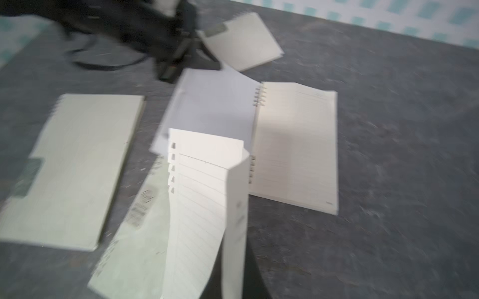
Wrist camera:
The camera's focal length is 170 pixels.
Query: Which direction, left or right, would you tug the notebook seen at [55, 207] to get it farther from the middle of the image?
Result: left
Query: To find the notebook in a copy of this photo flipped top-to-bottom, should you look on the left or right?
Result: left
